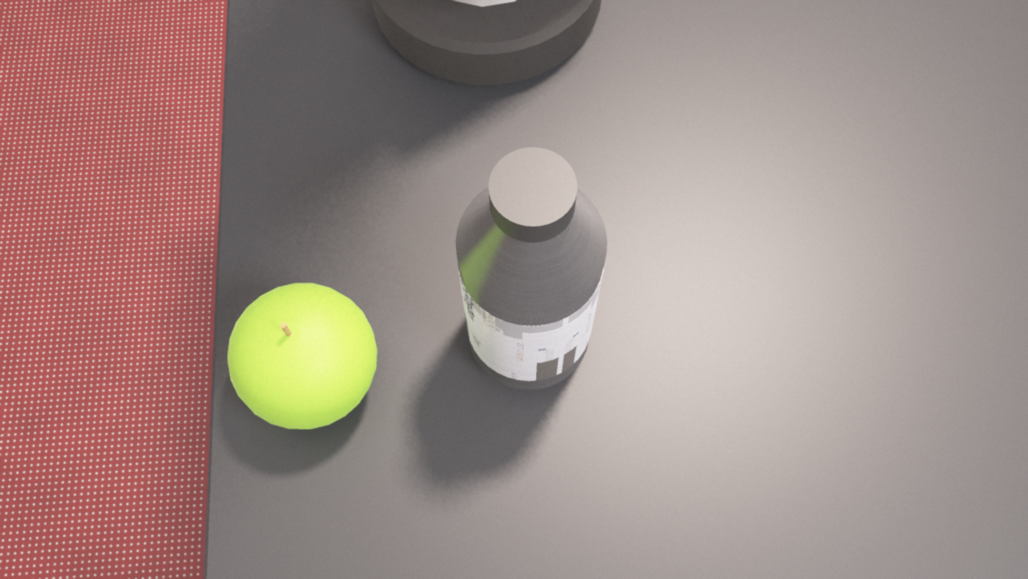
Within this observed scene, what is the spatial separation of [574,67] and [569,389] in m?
0.177

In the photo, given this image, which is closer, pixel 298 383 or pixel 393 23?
pixel 298 383

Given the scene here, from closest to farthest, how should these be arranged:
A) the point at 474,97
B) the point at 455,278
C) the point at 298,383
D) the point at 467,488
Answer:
the point at 298,383 < the point at 467,488 < the point at 455,278 < the point at 474,97

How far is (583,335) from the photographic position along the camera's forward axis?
0.420m

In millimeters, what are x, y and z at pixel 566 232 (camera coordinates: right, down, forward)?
(18, -20, 347)

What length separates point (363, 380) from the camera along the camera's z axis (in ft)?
1.386

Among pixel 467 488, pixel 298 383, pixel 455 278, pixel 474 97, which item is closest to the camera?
pixel 298 383

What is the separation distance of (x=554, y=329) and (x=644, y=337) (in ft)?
0.310

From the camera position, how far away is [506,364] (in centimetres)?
42.8

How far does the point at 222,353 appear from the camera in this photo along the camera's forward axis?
465 mm

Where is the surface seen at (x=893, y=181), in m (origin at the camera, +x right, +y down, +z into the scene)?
(0.191, -0.054, 0.497)

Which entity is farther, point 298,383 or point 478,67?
point 478,67

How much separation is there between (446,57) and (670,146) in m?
0.122

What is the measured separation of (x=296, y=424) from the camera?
41.8cm

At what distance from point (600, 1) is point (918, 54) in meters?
0.172

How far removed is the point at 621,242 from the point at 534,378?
0.089 metres

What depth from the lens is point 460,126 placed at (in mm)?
511

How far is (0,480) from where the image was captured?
4.073ft

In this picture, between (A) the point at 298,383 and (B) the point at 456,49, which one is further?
(B) the point at 456,49

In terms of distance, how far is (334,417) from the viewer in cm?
42.4

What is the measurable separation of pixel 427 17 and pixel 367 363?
18.4 cm

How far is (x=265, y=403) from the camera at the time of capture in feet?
1.343

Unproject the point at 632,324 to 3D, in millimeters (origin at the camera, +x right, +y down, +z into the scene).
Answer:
(56, 17, 470)
